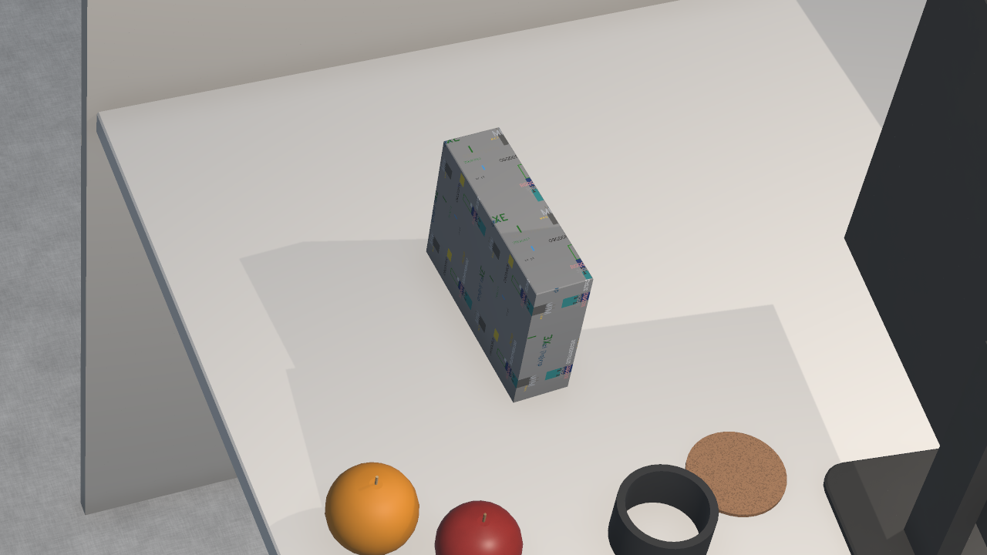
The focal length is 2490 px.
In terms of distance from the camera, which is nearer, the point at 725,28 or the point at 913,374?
the point at 913,374

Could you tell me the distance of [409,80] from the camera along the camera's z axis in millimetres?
2562

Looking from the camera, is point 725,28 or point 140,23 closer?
point 140,23

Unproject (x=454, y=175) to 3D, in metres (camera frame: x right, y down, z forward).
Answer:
(-0.036, -0.094, 2.291)

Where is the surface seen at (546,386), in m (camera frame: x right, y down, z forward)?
(0.049, 0.101, 2.306)

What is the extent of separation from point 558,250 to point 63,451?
3.407 feet

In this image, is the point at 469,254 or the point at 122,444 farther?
the point at 122,444

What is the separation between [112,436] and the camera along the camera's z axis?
289.2 cm

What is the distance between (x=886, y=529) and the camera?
88.53 inches

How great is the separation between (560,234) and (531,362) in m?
0.122

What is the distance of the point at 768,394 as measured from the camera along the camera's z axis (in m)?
2.348

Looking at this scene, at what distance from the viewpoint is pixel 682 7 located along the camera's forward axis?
2.688 meters

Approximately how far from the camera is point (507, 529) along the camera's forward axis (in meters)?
2.128

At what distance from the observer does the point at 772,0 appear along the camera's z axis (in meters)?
2.714

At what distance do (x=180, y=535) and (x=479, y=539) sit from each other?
3.116 ft

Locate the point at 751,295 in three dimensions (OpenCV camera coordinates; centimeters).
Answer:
(25.2, 1.8, 242.7)

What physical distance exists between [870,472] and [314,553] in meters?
0.520

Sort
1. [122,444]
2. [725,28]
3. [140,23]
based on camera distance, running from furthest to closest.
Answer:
[122,444], [725,28], [140,23]

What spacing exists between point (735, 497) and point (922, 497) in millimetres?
170

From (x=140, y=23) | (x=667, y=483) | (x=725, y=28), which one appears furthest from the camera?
(x=725, y=28)

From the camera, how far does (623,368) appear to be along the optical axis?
2346 millimetres

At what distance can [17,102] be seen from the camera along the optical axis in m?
3.420

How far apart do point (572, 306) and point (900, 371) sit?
0.364 m
